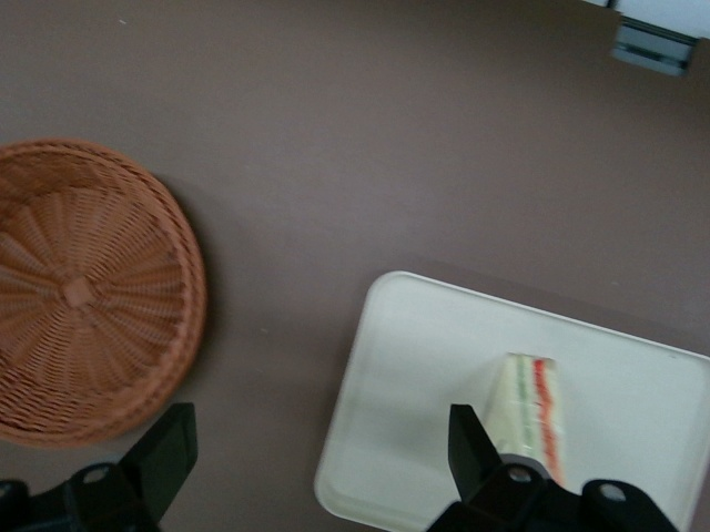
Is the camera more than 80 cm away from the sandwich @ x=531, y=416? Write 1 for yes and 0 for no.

0

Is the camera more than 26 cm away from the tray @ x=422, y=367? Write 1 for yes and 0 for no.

1

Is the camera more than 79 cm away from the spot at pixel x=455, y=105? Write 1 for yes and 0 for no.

0

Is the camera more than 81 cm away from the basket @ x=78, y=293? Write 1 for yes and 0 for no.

0

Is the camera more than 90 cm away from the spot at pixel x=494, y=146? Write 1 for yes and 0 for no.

0

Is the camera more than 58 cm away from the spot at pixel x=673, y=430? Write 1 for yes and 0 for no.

0

